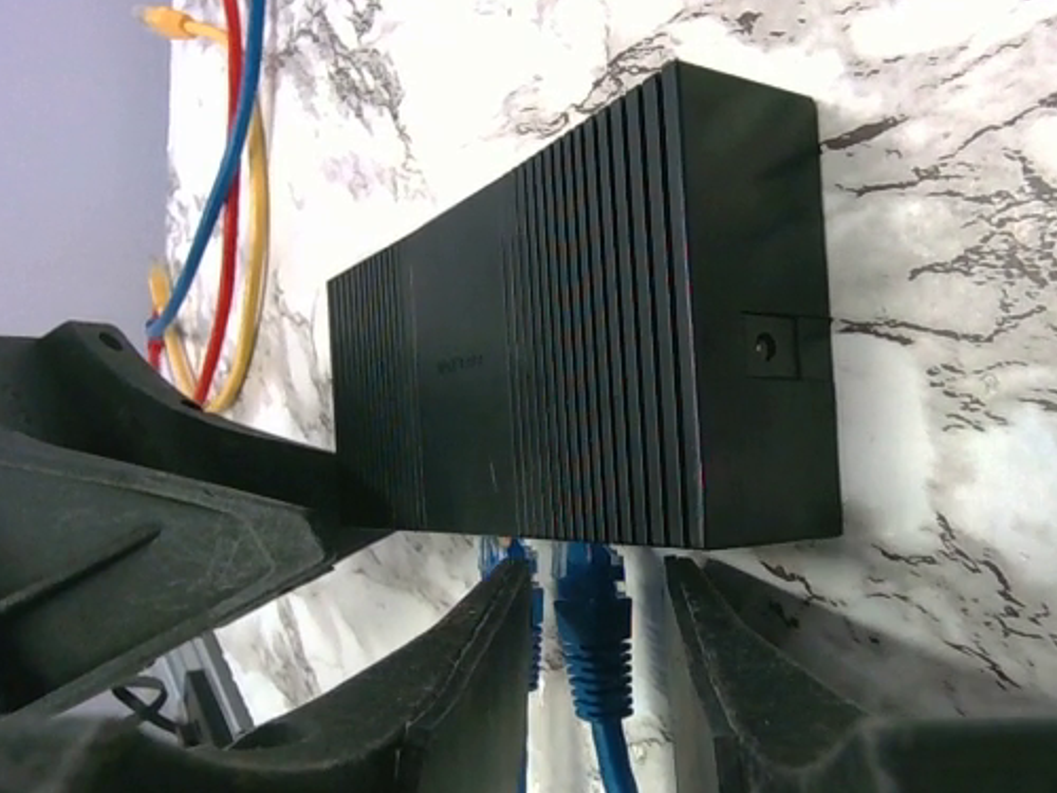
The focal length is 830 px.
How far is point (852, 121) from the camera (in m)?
0.120
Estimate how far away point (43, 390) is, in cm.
23.0
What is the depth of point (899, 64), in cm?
11.4
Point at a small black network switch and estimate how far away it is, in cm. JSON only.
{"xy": [590, 356], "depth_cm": 12.6}
